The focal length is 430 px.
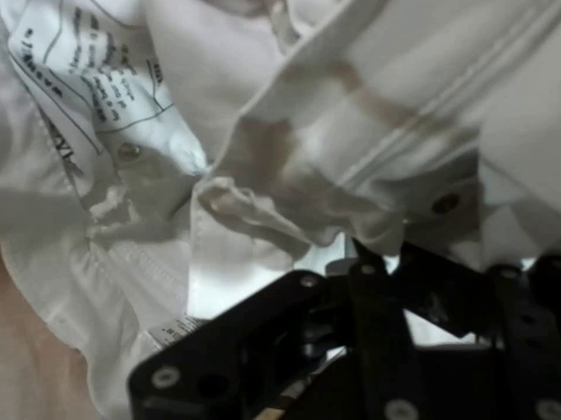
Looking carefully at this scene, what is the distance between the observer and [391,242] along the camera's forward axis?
0.136m

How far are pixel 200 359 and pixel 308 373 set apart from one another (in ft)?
0.139

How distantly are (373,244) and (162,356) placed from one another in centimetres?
7.3

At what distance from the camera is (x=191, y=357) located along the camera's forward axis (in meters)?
0.091

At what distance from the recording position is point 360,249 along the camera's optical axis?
14.3 centimetres

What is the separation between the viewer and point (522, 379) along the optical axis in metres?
0.073

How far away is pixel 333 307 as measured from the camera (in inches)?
4.73

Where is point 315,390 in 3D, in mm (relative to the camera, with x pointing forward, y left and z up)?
(84, -7, -36)

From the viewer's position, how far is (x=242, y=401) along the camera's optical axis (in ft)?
0.294

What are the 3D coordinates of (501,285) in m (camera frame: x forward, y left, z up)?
(0.114, -0.060, -0.021)

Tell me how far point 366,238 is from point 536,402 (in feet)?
0.238

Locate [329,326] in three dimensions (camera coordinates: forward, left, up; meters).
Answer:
(0.122, -0.014, -0.034)

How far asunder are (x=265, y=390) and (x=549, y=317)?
6.8 centimetres

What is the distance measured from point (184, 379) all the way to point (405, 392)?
0.140 feet

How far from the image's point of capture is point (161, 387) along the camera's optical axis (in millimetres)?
83

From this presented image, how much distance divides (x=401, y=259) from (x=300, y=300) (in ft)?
0.146

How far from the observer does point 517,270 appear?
12.3cm

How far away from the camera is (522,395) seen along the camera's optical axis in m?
0.070
